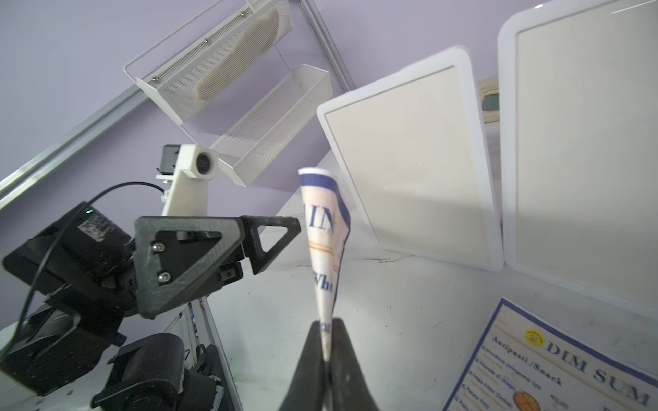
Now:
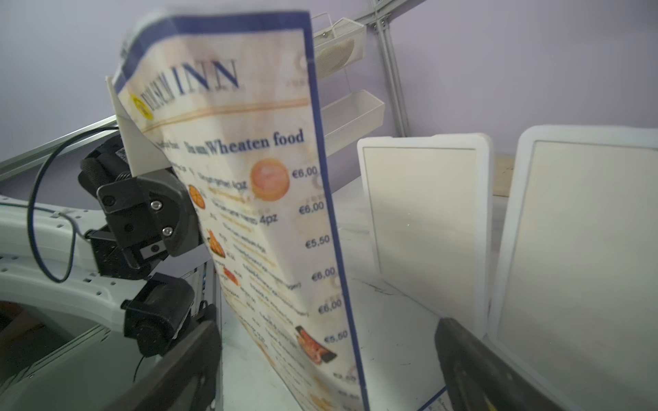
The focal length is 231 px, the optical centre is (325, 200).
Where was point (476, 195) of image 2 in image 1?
[466, 120]
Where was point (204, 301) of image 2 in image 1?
[200, 345]
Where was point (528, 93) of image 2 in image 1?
[464, 18]
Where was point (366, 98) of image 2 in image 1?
[308, 72]
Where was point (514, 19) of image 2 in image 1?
out of view
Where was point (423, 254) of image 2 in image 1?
[420, 206]
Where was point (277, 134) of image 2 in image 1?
moved
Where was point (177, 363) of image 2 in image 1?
on the gripper
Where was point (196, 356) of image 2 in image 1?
on the gripper
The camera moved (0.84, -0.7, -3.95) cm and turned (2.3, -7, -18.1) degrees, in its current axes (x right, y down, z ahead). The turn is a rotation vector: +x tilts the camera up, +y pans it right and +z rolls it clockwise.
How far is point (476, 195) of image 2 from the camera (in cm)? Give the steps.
Same point in image 1: (466, 120)
Lens distortion: small
With the camera's turn undone = (466, 120) rotated by (-2.3, 7, 18.1) degrees = (525, 179)
Disparity in x = 525 - 476 = 49 px
Pixels from centre = 525 - 325 = 200 px
Depth = (focal length * move right - pixels from centre * move ahead) / disparity = (231 * 0.84 - 200 * (-3.95)) / 49 = (194.04 - (-790)) / 49 = 984.04 / 49 = 20.1 cm
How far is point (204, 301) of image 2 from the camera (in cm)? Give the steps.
Same point in image 1: (200, 345)
Lens distortion: small, but non-square pixels can throw off triangulation
Depth ~ 51.1 cm
